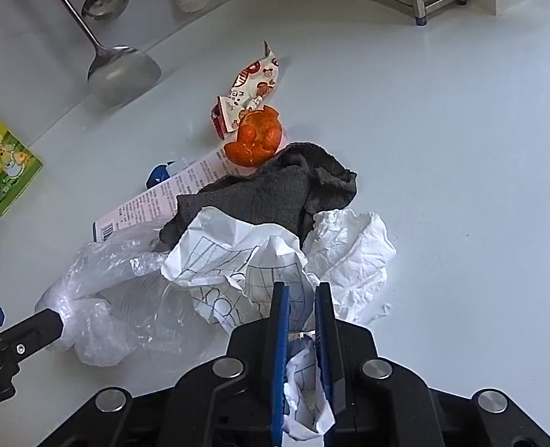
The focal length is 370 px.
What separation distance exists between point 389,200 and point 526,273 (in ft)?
0.36

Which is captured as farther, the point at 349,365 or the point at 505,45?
the point at 505,45

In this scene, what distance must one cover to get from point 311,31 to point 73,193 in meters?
0.37

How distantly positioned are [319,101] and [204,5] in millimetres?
266

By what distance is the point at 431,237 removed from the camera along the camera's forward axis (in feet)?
0.76

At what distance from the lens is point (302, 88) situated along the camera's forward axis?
359 mm

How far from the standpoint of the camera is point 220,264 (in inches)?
5.36

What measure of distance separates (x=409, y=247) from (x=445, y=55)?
21.1cm

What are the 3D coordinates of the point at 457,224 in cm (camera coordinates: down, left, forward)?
(0.1, -12.2, 22.7)

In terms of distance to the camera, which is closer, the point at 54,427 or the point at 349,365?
the point at 349,365

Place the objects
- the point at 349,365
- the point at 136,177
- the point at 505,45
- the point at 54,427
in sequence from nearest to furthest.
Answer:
the point at 349,365, the point at 54,427, the point at 505,45, the point at 136,177

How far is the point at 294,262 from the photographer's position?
0.13 m

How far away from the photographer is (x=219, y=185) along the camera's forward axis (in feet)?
0.89

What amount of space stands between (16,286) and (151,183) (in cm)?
25.2

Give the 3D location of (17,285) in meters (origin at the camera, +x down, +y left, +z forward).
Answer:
(0.082, 0.335, 0.392)

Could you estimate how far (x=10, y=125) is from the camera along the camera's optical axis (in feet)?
1.52

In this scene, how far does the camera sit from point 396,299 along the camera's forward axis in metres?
0.22

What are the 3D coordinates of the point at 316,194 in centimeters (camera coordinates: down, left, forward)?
(-2.1, -2.9, 26.1)

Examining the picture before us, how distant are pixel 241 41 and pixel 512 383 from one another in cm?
48.9

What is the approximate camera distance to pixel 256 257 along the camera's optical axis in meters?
0.13

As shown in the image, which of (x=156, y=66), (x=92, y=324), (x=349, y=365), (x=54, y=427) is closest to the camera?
(x=349, y=365)

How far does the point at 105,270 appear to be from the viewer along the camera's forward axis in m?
0.23

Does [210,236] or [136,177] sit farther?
[136,177]
